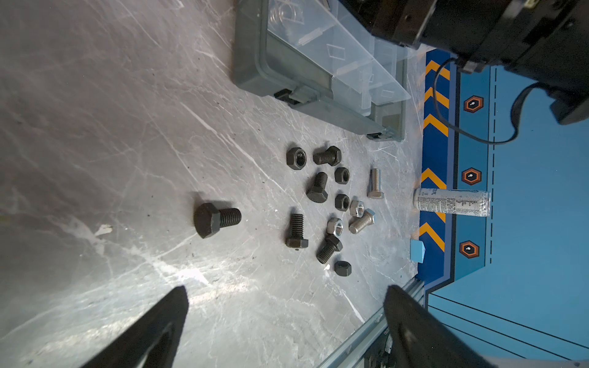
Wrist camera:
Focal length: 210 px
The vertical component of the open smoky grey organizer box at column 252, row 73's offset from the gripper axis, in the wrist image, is 9 centimetres up.
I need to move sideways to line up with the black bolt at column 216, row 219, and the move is 5 centimetres left.
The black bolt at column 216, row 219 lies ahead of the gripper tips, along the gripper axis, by 6 centimetres.
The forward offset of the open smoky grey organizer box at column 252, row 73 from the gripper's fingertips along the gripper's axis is 11 centimetres.
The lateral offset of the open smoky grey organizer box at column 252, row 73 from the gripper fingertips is 2 centimetres left.
